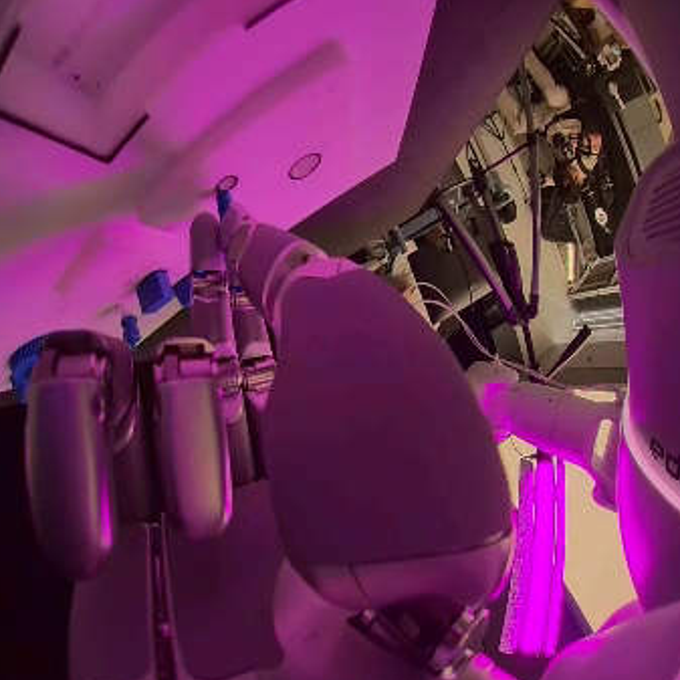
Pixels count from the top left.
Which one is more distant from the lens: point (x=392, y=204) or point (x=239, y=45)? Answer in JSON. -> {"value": "point (x=392, y=204)"}
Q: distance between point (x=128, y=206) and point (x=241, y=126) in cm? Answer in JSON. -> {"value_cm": 6.0}
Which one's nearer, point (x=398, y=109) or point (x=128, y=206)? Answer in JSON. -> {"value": "point (x=128, y=206)"}
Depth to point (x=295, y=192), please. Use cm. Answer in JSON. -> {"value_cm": 18.0}
